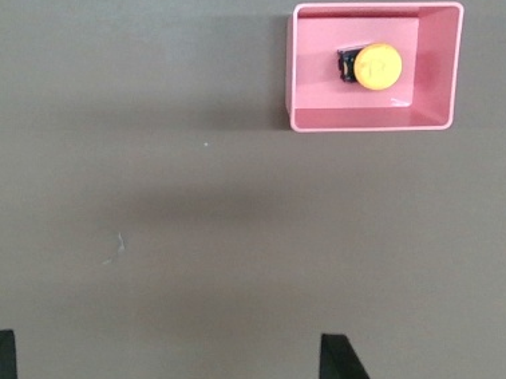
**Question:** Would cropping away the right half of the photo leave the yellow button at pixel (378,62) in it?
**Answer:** no

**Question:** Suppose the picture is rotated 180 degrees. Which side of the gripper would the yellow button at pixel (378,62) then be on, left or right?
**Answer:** left

